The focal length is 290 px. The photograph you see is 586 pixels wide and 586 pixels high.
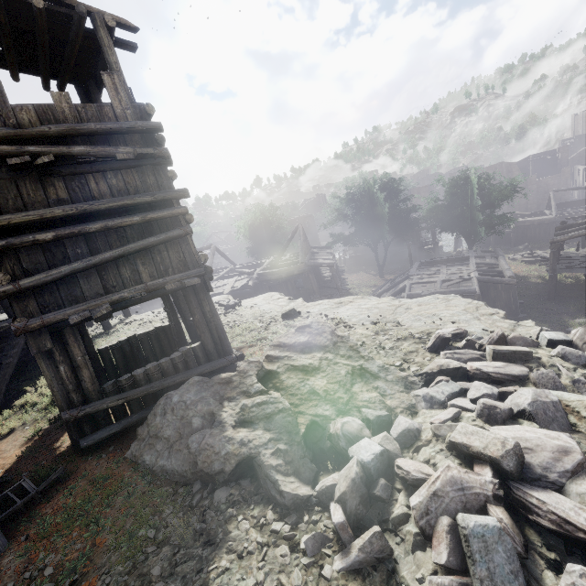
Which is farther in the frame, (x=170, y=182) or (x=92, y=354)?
(x=92, y=354)

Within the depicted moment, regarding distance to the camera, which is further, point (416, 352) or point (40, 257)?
point (416, 352)

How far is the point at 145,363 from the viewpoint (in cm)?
996

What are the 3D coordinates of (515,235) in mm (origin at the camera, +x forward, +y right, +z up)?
(41344, 31460, 8075)

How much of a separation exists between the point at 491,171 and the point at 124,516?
80625 millimetres

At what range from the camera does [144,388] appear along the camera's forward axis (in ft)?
21.6

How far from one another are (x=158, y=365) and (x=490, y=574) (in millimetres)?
6638

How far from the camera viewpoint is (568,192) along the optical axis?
5741cm

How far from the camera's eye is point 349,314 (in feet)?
34.8

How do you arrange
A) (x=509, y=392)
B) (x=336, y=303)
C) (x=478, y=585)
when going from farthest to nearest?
(x=336, y=303), (x=509, y=392), (x=478, y=585)

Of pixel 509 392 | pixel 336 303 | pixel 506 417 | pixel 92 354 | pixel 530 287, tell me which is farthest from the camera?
pixel 530 287

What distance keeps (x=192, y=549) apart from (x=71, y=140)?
731 centimetres

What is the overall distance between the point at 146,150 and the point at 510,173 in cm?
7765

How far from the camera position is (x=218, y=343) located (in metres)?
7.86

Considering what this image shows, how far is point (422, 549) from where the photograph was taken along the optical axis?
2998 millimetres

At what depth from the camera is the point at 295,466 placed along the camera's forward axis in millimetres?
4352

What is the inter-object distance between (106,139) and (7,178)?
1.89m

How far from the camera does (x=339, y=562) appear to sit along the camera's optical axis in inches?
126

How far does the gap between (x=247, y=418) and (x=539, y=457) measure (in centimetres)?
396

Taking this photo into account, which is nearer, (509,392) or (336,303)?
(509,392)

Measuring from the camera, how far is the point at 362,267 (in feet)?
145

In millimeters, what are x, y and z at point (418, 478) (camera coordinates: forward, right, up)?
(3387, 1455, -2143)

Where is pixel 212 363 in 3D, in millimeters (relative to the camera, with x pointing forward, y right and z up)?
(7480, -2045, -1812)
